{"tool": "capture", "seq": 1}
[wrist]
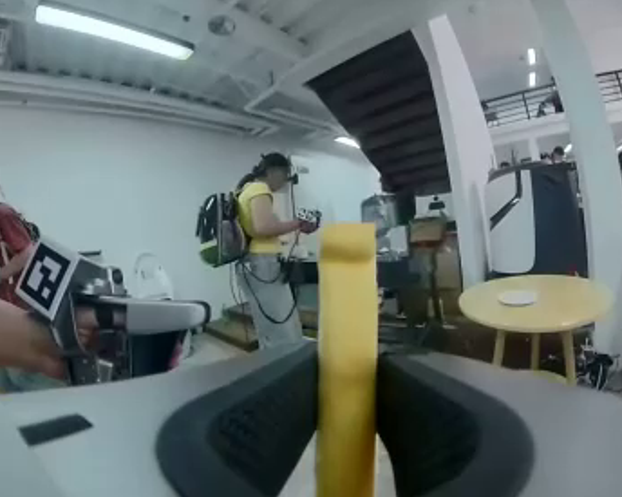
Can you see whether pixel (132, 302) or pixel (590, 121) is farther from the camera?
Pixel (590, 121).

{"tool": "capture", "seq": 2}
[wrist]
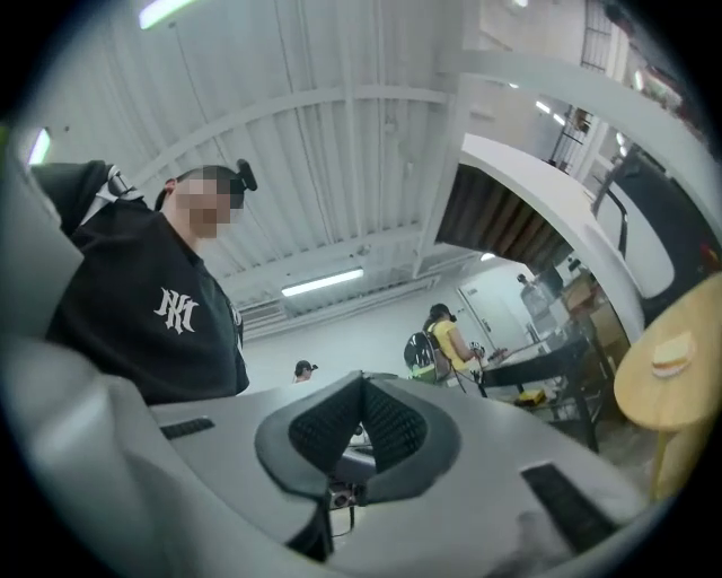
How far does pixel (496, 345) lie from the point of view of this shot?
~301.6 cm.

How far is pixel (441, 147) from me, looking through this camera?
~134.6 cm.

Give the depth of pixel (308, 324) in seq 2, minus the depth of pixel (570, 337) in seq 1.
275.8 cm.

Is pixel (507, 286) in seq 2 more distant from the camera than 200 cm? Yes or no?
Yes.

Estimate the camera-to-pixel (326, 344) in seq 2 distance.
~329.4 cm.

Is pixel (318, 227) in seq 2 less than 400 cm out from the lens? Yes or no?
Yes.

